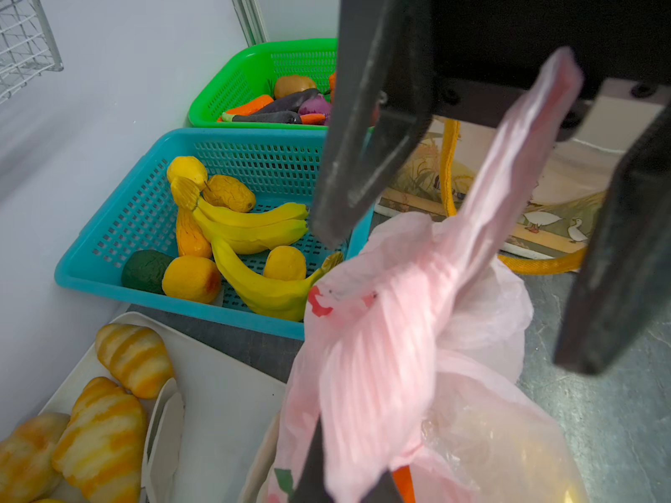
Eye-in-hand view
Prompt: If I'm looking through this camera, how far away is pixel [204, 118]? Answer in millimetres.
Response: 498

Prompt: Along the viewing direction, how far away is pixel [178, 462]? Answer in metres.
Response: 0.30

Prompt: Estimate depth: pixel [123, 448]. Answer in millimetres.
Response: 289

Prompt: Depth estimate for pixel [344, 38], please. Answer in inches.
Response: 3

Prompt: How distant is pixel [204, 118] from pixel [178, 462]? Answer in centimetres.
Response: 47

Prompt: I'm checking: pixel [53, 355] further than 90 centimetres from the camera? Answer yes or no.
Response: No.

